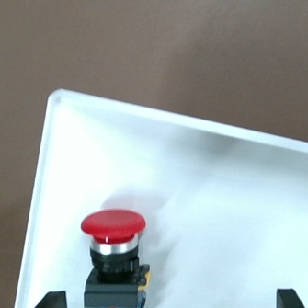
> side-to-side offset of the button at (113, 266) from fingertips
In inches, please. Positive means right.
-1.5
> How far does the arm still need to advance before the fingertips are even with the button at (113, 266), in inches?
1.9
